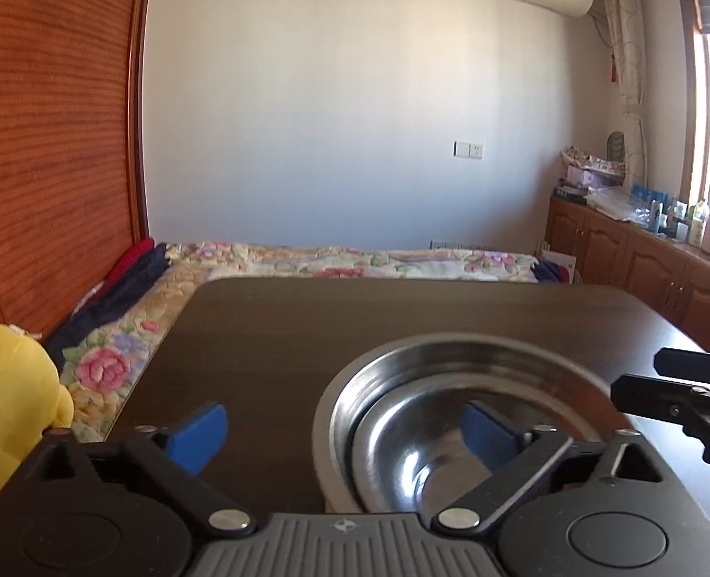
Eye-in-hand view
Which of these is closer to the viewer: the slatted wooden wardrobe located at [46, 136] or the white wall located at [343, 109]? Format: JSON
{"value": "slatted wooden wardrobe"}
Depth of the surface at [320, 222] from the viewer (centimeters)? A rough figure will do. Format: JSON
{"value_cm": 210}
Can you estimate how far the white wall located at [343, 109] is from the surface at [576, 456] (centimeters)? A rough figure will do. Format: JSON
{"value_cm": 206}
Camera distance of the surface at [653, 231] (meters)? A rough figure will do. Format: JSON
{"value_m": 1.33}
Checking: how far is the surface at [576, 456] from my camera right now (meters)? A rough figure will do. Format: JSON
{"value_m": 0.08}
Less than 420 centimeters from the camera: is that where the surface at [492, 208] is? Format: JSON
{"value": true}
